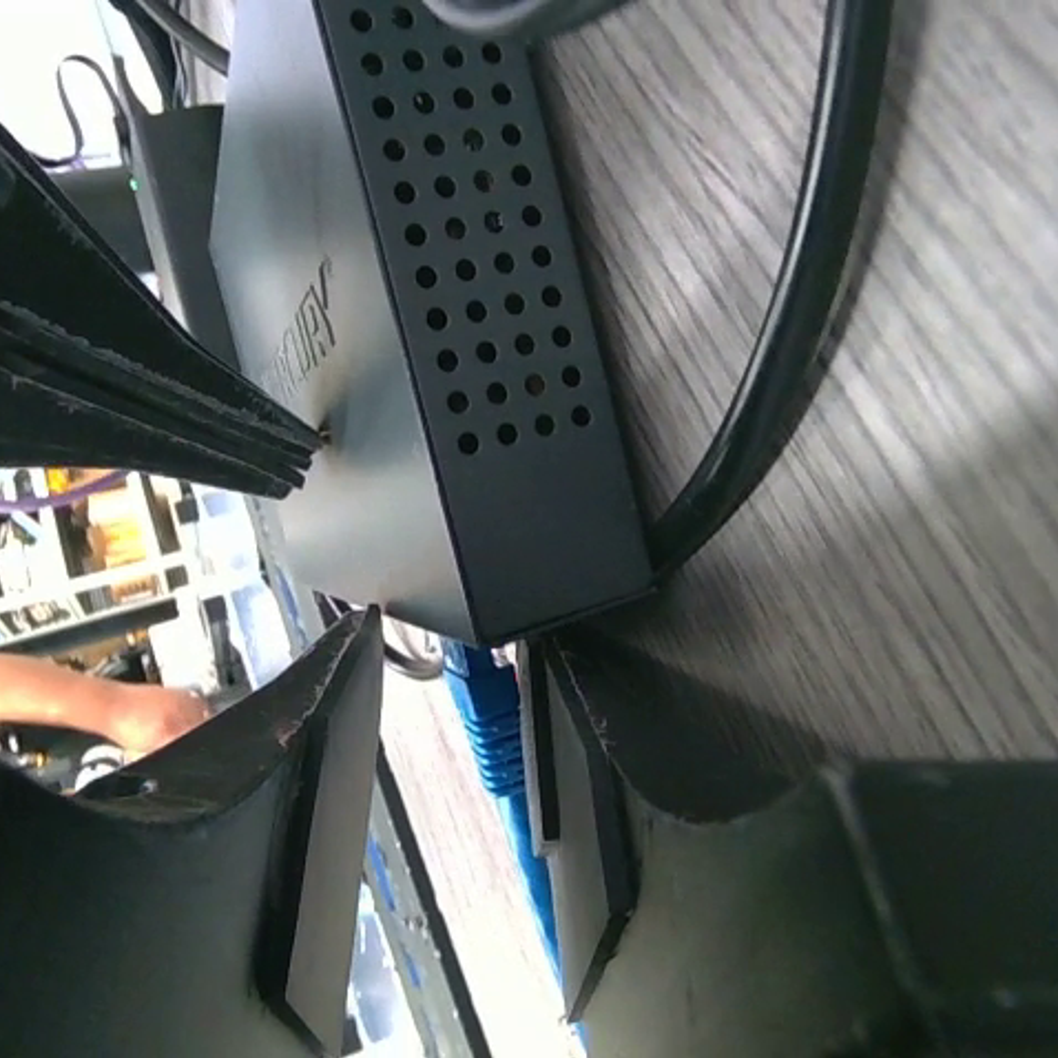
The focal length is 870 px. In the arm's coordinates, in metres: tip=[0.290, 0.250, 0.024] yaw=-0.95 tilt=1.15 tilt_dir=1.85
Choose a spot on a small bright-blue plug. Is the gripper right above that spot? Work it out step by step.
Small bright-blue plug: pixel (492, 755)
Spot straight below the gripper: (451, 634)
Offset right in the image ≈ 0.015 m
Offset up in the image ≈ -0.015 m
Image right, in the arm's axes = (cos(yaw), sin(yaw)) = (cos(-0.95), sin(-0.95)) = (0.582, -0.813)
Image up, in the arm's axes = (-sin(yaw), cos(yaw)) = (0.813, 0.582)
Move = offset right × image right + offset up × image up = 0.015 × (0.582, -0.813) + (-0.015) × (0.813, 0.582) = (-0.003, -0.021) m
New position = tip + move = (0.290, 0.250) + (-0.003, -0.021) = (0.287, 0.229) m
Distance to move = √((-0.003)² + (-0.021)²) = 0.021 m
Lined up (within 0.02 m)? 0.021 ≥ 0.02, so no
